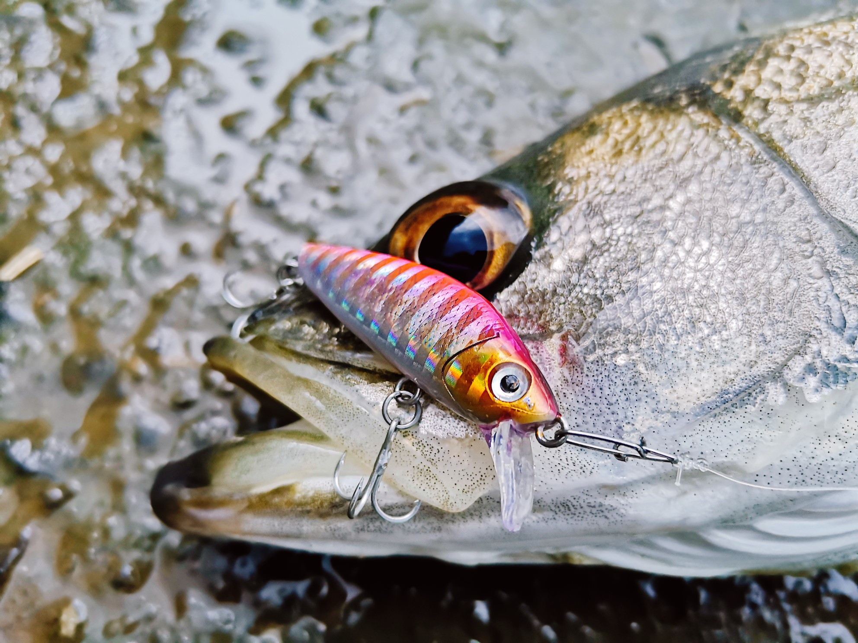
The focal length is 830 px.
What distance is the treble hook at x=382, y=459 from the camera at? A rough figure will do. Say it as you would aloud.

Fourteen centimetres.

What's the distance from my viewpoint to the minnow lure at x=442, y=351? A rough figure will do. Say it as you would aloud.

Thirteen centimetres.

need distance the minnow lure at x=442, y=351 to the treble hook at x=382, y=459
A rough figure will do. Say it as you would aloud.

Two centimetres.

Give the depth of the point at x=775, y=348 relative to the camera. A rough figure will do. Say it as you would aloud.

Fourteen centimetres.

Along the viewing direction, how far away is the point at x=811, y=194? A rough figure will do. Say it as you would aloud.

Fifteen centimetres.

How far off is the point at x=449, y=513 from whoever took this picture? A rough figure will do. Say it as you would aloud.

Fourteen centimetres.

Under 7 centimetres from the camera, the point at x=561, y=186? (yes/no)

No.

